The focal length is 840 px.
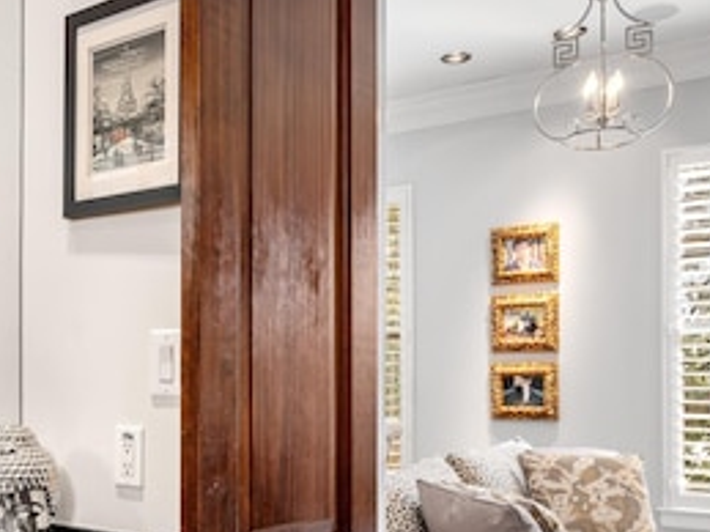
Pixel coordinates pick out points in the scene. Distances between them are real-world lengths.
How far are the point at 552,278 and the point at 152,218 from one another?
4.01 m

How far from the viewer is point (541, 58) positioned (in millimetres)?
5158

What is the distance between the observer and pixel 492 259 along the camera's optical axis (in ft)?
18.0

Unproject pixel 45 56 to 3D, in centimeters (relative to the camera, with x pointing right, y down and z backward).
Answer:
(-65, -44, -174)

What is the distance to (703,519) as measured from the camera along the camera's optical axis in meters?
4.72

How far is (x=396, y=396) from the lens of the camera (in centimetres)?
564

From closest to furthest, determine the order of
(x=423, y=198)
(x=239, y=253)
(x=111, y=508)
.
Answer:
(x=239, y=253)
(x=111, y=508)
(x=423, y=198)

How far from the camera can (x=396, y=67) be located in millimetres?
5206

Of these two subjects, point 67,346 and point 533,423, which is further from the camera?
point 533,423

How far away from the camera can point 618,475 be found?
12.4ft

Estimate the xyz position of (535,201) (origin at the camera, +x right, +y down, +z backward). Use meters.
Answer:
(1.05, -0.36, -5.40)

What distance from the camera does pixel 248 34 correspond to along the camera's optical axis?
1052 mm

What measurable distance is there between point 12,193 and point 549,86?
2.20 metres

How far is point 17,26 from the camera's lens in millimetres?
1782

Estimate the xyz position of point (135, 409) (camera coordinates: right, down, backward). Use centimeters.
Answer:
(-42, 27, -154)

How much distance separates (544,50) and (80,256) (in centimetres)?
389

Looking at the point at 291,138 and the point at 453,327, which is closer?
the point at 291,138

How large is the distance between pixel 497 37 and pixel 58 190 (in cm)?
356

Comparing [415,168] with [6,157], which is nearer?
[6,157]

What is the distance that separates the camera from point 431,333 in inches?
221

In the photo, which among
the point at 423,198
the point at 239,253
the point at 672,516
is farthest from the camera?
the point at 423,198

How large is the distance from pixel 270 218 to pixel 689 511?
14.3 feet

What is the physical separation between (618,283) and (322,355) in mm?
4193
